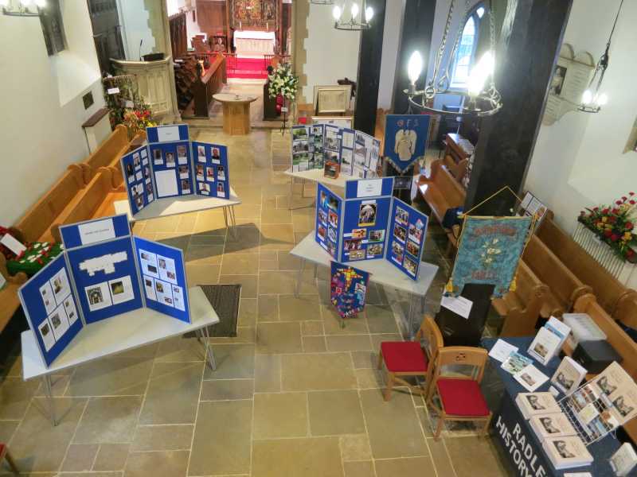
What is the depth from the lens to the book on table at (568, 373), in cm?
380.3
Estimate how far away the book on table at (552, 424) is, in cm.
352.0
